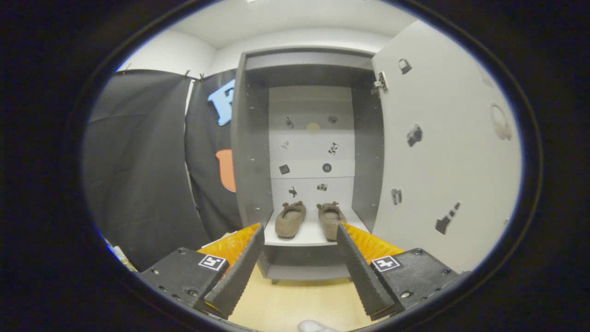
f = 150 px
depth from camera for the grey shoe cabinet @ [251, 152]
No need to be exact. About 41 centimetres
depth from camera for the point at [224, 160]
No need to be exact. About 83 centimetres
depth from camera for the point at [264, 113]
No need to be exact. About 51 centimetres
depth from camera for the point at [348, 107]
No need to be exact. About 56 centimetres
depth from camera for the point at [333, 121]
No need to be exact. About 58 centimetres
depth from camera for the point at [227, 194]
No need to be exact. About 86 centimetres
